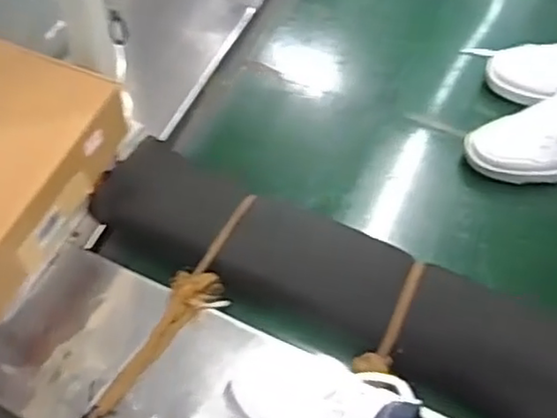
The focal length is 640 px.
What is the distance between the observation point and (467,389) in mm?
806

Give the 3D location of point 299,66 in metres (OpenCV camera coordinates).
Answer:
(0.027, -0.237, 1.128)

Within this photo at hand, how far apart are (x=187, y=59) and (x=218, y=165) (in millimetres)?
283

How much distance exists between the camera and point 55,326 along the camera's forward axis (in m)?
0.85

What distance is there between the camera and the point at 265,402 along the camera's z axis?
2.381 ft

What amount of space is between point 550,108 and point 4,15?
78.3 cm

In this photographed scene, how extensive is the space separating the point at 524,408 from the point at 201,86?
25.71 inches

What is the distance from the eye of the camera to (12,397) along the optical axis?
2.515ft

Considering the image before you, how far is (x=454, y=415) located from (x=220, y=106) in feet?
1.91

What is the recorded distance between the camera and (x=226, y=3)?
117.7 centimetres

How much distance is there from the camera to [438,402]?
81.0cm

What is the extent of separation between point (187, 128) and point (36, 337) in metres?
0.41

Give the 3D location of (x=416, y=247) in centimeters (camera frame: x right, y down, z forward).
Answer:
(19.5, 6.1, 99.6)

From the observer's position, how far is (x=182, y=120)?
1037 mm

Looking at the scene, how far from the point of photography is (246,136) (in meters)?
1.06

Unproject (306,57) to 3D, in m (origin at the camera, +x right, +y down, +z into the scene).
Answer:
(0.039, -0.256, 1.145)

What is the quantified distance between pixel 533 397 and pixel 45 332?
61.6cm

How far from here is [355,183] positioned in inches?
40.90
